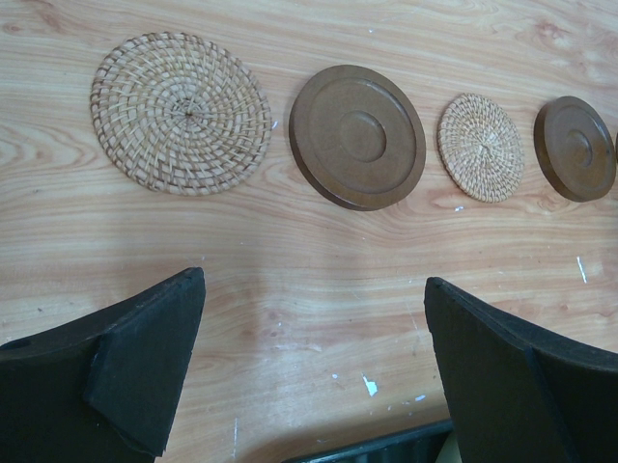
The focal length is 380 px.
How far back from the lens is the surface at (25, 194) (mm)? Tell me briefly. It's roughly 198 mm from the lens.
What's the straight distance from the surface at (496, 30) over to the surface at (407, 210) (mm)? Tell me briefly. About 228 mm, straight-line.
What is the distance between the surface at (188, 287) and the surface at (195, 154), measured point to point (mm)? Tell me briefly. 125 mm or so.
